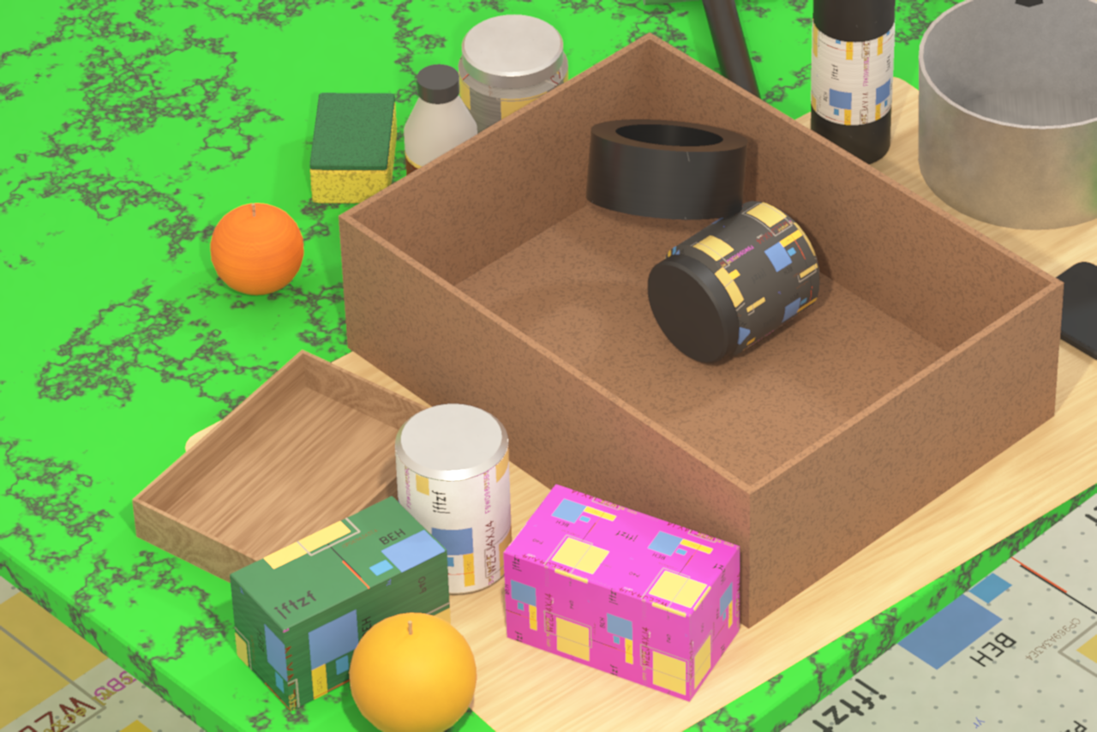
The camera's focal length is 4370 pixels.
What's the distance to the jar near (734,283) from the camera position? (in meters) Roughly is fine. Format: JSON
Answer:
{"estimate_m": 3.0}
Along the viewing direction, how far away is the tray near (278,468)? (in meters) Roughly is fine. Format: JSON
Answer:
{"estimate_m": 3.0}
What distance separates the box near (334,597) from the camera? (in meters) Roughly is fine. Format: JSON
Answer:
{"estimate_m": 2.8}
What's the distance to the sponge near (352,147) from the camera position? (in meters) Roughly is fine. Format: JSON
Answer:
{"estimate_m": 3.2}
